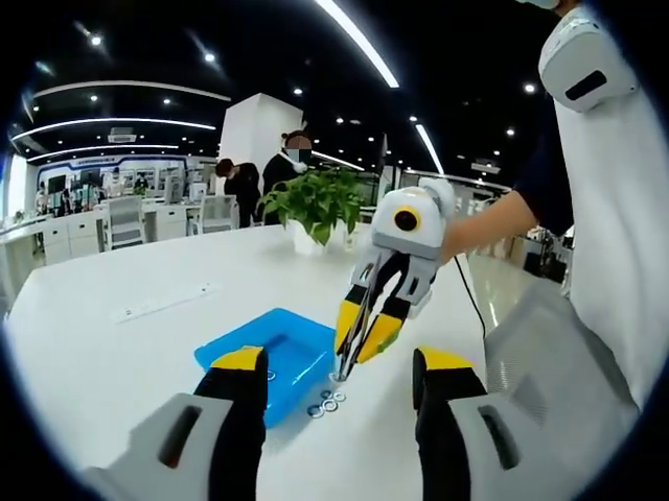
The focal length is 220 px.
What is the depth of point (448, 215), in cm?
21.3
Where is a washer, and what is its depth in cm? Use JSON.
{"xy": [330, 406], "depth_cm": 21.8}
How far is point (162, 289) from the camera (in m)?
0.402
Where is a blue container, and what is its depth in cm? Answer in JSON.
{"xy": [298, 343], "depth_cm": 32.8}
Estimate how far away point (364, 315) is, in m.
0.192
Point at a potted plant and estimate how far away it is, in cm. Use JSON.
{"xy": [319, 203], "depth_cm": 68.6}
